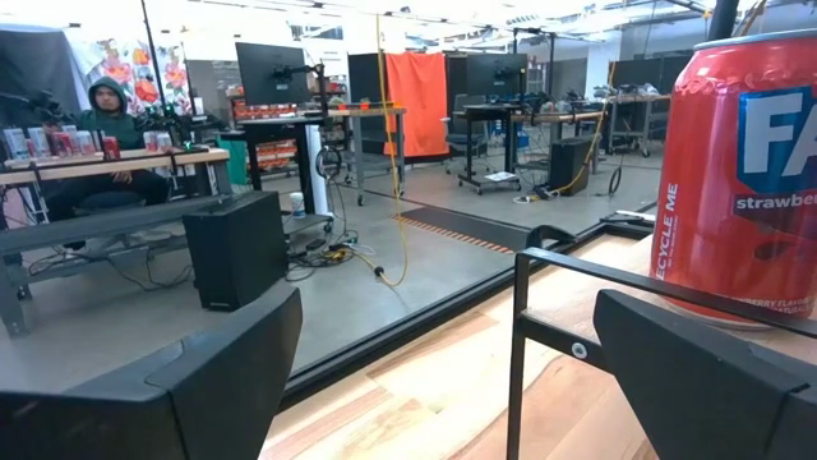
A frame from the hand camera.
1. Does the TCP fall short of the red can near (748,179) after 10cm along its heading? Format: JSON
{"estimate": false}
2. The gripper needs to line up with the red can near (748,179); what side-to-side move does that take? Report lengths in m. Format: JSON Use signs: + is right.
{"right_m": 0.12}
